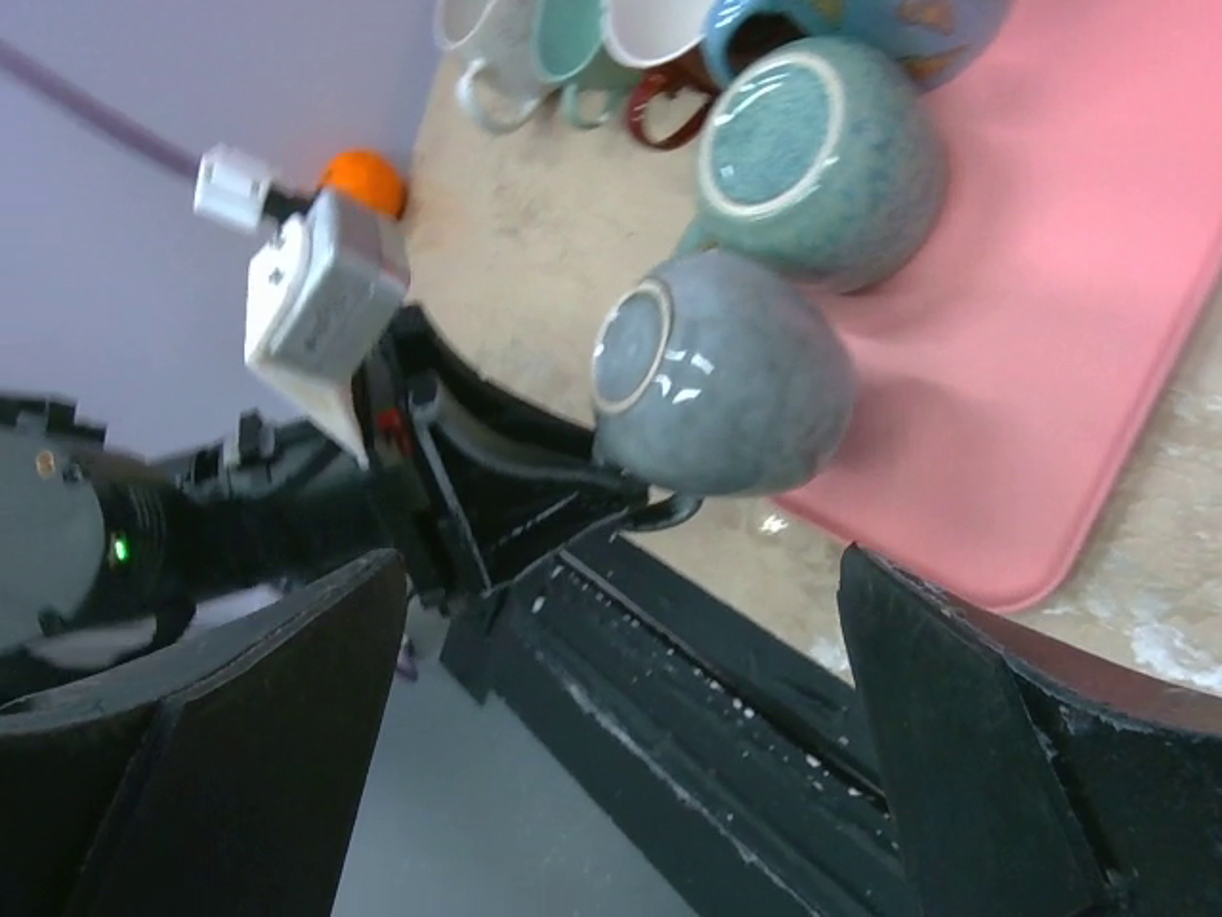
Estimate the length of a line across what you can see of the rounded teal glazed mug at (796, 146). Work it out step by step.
Physical size ≈ 11.1 cm
Edge pixels: (711, 114), (941, 202)
Size in the image = sqrt((941 - 711)^2 + (202 - 114)^2) = 246 px
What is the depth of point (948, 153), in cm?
35.2
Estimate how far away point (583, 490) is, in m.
0.303
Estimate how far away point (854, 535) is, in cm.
36.4
